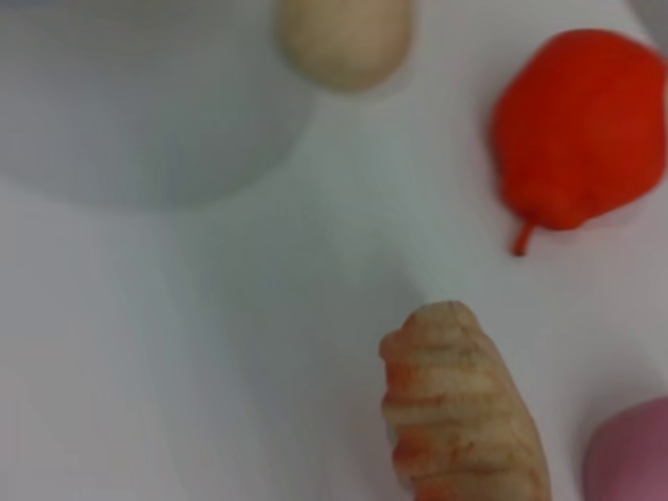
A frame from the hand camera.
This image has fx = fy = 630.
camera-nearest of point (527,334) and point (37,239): point (37,239)
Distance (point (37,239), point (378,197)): 13.2 cm
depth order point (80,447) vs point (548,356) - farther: point (548,356)
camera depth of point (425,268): 26.3 cm
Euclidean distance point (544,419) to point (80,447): 17.0 cm
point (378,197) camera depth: 27.0 cm
